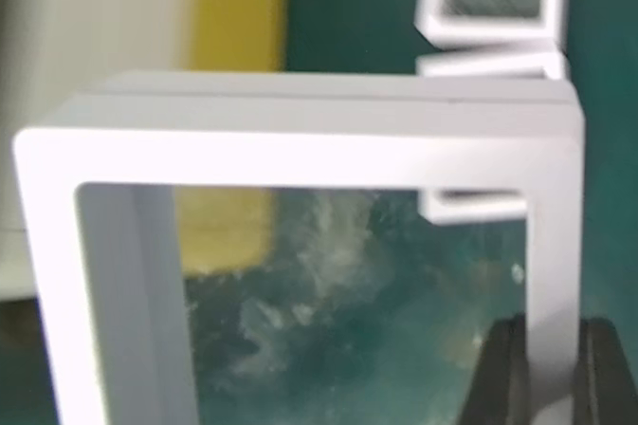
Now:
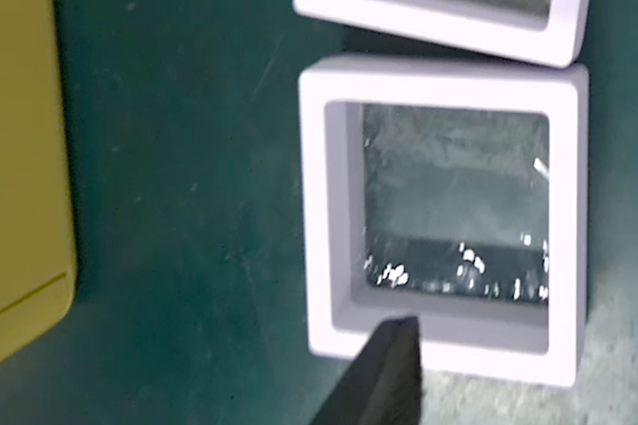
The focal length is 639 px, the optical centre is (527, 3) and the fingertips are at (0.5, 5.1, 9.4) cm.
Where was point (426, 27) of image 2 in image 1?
[485, 29]
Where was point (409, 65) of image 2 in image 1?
[475, 53]
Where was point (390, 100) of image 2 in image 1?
[463, 71]
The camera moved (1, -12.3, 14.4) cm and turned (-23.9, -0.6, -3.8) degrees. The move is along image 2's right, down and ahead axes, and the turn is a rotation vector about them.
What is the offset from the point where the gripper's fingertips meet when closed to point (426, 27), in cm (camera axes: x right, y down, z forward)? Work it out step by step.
In image 1: (485, 29)
Lens distortion: small
Corrected for the turn = (485, 29) rotated by (23.9, 0.6, 3.8) degrees = (497, -252)
Parallax in y = -252 - 27 = -279 px
Pixels from centre = -252 - 3 = -255 px
Depth = (focal length * move down - pixels from centre * move ahead) / parallax = (639 * (-12.3) - (-255) * 14.4) / (-279) = (-7859.7 - (-3672)) / (-279) = -4187.7 / (-279) = 15.0 cm
Right of the camera = (x - centre x) * depth / focal length = (426 - 527) * 15.0 / 639 = -2.4 cm
Down from the camera = (y - centre y) * depth / focal length = (27 - 3) * 15.0 / 639 = 0.6 cm
From the fingertips = (right, down, depth) - fingertips = (-2.4, 0.6, 15.0) - (0.5, 5.1, 9.4) = (-2.9, -4.5, 5.6) cm
Between the fingers? no
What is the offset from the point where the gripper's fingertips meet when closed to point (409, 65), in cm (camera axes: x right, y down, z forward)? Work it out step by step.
In image 1: (475, 53)
Lens distortion: small
Corrected for the turn = (475, 53) rotated by (23.9, 0.6, 3.8) degrees = (485, -226)
Parallax in y = -226 - 65 = -291 px
Pixels from centre = -226 - 3 = -229 px
Depth = (focal length * move down - pixels from centre * move ahead) / parallax = (639 * (-12.3) - (-229) * 14.4) / (-291) = (-7859.7 - (-3297.6)) / (-291) = -4562.1 / (-291) = 15.7 cm
Right of the camera = (x - centre x) * depth / focal length = (409 - 527) * 15.7 / 639 = -2.9 cm
Down from the camera = (y - centre y) * depth / focal length = (65 - 3) * 15.7 / 639 = 1.5 cm
From the fingertips = (right, down, depth) - fingertips = (-2.9, 1.5, 15.7) - (0.5, 5.1, 9.4) = (-3.4, -3.6, 6.3) cm
Between the fingers? no
